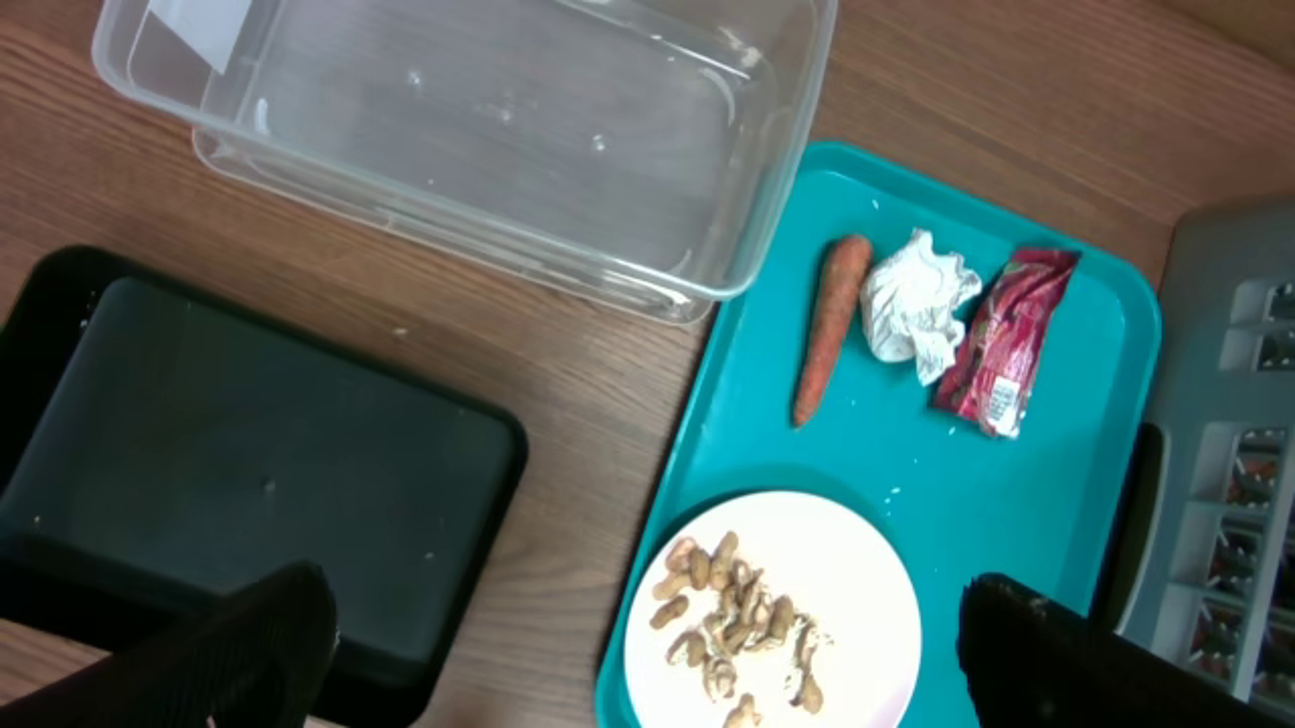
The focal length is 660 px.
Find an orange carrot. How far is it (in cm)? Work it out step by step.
Position in the image: (852, 251)
Edges: (805, 423), (854, 235)
Apparent size = sqrt((854 - 805)^2 + (423 - 235)^2) = 194 px
True size: about 12.2 cm
Distance = focal length * true size / apparent size = 660 * 12.2 / 194 = 41.5 cm
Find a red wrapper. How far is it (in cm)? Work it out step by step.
Position in the image: (986, 385)
Edges: (975, 418), (1034, 249)
Apparent size = sqrt((1034 - 975)^2 + (418 - 249)^2) = 179 px
True size: about 12.4 cm
Distance = focal length * true size / apparent size = 660 * 12.4 / 179 = 45.7 cm
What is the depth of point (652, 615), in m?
0.403
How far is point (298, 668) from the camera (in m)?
0.086
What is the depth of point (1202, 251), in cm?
45.6
